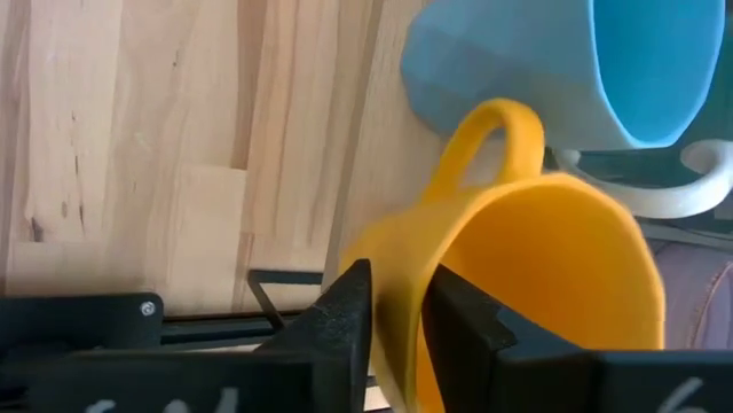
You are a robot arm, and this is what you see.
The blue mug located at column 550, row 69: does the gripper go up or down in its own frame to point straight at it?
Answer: You'd move up.
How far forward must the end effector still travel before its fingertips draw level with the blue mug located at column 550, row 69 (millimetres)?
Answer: I'd say 43 millimetres.
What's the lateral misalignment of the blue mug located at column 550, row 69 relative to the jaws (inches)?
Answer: I'd say 2.2 inches to the right.
